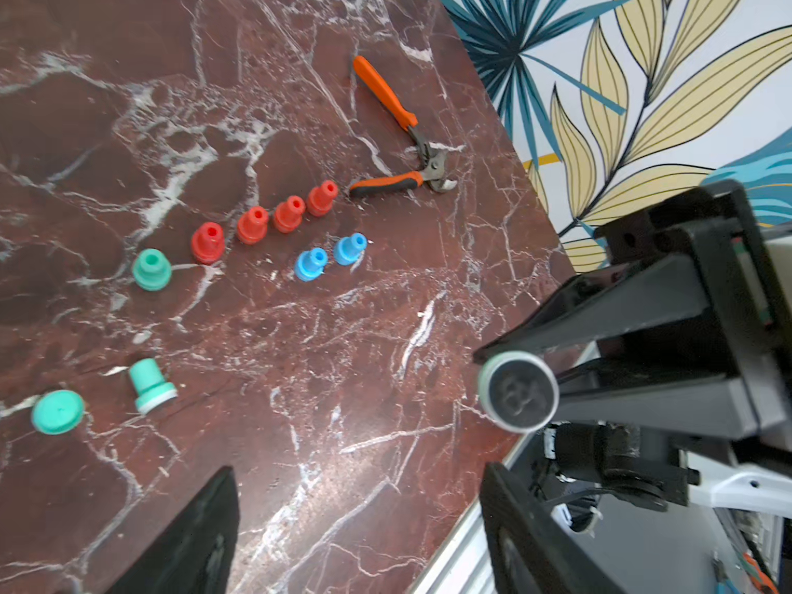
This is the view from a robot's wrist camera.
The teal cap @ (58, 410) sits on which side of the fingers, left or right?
Left.
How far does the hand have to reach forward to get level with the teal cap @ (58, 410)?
Around 0.113 meters.
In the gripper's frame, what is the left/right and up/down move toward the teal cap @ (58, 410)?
Left by 0.207 meters, down by 0.094 meters.
